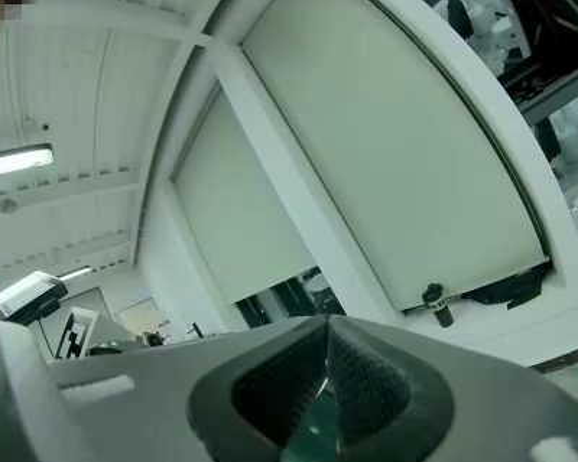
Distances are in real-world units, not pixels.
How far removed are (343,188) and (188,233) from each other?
1.85 metres

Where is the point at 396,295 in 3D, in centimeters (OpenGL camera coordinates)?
(50.3, -32.0, -94.4)

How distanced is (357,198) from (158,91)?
1.75 m

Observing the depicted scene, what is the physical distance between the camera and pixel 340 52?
777 millimetres

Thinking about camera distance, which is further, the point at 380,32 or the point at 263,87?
the point at 263,87

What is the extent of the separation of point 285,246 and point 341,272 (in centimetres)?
50.5

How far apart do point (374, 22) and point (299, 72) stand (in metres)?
0.44

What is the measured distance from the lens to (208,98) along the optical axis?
1541 mm

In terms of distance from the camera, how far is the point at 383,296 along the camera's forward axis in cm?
97.1

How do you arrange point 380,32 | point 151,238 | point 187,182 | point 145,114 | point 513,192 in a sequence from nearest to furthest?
point 513,192 → point 380,32 → point 145,114 → point 187,182 → point 151,238

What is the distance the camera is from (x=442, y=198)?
683 millimetres

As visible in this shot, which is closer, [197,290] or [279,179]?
[279,179]

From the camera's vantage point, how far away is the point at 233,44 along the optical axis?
1.15 meters

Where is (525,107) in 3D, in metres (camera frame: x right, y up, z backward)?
(0.905, 0.480, -0.459)

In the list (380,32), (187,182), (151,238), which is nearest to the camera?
(380,32)

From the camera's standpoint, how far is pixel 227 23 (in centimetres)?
103.4

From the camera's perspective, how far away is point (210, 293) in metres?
2.16

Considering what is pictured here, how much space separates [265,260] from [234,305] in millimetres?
929

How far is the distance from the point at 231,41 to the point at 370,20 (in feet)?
3.11

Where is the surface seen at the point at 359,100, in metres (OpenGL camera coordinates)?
(0.282, 0.559, -0.796)

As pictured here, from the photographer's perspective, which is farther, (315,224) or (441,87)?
(315,224)

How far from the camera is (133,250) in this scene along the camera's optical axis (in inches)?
155.35

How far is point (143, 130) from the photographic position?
1783 mm
